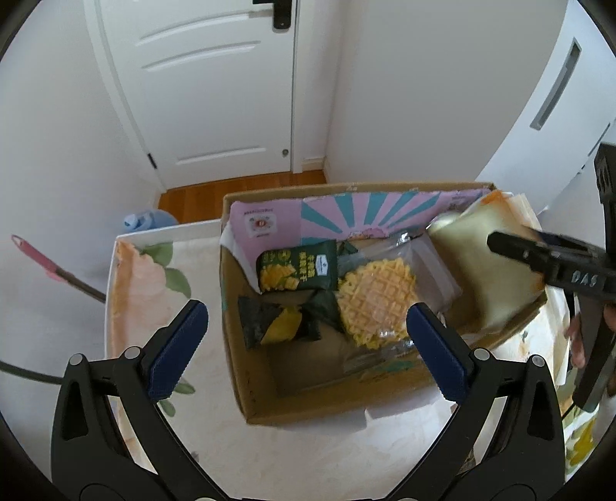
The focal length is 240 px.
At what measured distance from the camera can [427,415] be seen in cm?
18.4

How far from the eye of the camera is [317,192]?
0.198 metres

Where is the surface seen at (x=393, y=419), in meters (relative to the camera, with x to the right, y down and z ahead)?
(0.091, 0.197, 0.184)

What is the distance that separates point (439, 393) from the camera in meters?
0.124

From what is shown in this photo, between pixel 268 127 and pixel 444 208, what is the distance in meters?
0.980

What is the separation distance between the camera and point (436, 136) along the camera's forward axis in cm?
40.1

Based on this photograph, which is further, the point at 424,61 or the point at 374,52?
the point at 374,52

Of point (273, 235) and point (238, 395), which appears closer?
point (238, 395)

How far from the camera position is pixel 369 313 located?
209 millimetres

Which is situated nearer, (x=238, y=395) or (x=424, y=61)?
(x=238, y=395)

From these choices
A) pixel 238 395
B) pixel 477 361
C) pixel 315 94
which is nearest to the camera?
pixel 477 361

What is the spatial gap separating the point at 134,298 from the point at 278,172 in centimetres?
117.5

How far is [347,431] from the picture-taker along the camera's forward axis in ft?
0.384

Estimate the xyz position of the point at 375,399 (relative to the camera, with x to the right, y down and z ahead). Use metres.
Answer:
(0.042, 0.103, 0.118)

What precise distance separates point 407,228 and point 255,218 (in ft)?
0.581

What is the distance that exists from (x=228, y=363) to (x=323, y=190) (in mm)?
151

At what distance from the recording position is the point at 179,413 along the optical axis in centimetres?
17.1

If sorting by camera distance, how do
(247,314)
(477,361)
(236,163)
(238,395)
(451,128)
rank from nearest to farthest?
(477,361)
(238,395)
(247,314)
(451,128)
(236,163)

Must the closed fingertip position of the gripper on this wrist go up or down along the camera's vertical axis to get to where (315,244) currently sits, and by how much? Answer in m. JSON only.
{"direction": "up", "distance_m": 0.024}

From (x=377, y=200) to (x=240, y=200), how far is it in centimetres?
12.7

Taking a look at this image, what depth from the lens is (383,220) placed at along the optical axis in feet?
0.814

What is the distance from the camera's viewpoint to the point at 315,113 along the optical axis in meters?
1.014

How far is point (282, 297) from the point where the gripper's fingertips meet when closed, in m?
0.117

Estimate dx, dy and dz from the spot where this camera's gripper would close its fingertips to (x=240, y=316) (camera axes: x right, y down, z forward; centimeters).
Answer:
(-4.8, 2.4, 2.8)

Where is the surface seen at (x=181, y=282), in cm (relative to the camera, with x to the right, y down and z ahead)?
(-14.8, 5.6, 24.6)

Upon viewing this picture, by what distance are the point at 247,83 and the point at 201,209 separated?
2.199ft

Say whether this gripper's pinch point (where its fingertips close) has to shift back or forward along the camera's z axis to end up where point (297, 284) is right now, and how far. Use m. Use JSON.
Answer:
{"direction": "forward", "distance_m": 0.101}
